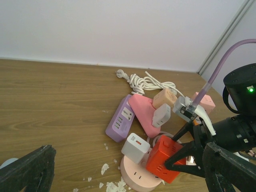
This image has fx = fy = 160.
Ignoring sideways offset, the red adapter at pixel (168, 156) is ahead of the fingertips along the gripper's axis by 15 centimetres.
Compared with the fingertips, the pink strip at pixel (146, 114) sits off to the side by 5 centimetres right.
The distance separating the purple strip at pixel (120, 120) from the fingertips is 33 centimetres.
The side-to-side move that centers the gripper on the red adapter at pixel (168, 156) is 8 centimetres right.
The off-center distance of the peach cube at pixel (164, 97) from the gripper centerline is 11 centimetres right.
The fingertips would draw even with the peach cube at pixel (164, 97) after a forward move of 35 centimetres.
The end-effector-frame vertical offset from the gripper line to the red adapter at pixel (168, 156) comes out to 15 centimetres down.
